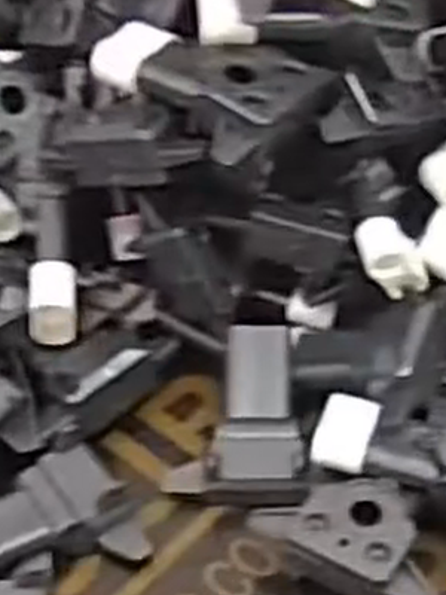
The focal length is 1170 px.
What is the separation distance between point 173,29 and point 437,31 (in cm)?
8.5

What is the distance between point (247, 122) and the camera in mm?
341

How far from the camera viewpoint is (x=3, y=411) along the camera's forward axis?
0.363m

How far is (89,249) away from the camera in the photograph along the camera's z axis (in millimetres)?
405

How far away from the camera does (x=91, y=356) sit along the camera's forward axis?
1.270ft

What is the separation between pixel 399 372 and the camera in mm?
350

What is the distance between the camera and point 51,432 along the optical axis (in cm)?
36.7

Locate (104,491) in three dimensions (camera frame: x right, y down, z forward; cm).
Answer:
(-3.5, 5.8, 34.8)

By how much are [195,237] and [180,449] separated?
69 millimetres

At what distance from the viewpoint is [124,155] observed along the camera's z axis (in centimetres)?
35.8

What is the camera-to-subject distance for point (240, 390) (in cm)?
37.2

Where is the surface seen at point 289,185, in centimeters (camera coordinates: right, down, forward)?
(2.2, -3.6, 38.2)

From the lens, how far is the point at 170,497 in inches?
14.46

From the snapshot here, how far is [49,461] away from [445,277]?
0.455ft

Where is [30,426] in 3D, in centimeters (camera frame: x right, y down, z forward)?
(-5.9, 4.0, 36.7)
